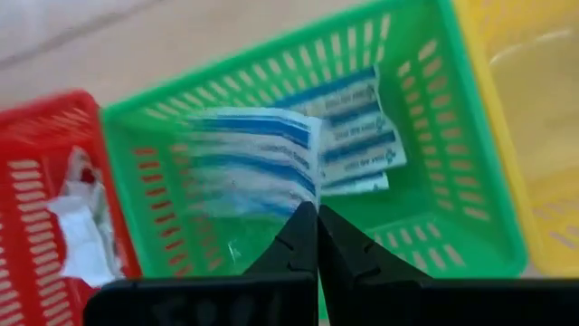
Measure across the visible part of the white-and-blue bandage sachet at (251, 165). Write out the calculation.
Real span ≈ 6.1 cm
Edges: (251, 216), (253, 108)
Apparent span = √((253 − 251)² + (216 − 108)²) = 108 px
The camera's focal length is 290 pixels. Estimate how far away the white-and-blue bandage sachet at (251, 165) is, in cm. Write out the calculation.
Distance from the camera = focal length × real span / apparent span = 290 × 6.1 / 108 = 16.4 cm
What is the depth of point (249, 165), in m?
0.161
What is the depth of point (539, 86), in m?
0.148
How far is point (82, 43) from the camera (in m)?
0.193
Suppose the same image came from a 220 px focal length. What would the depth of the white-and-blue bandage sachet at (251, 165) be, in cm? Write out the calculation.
Distance from the camera = focal length × real span / apparent span = 220 × 6.1 / 108 = 12.4 cm
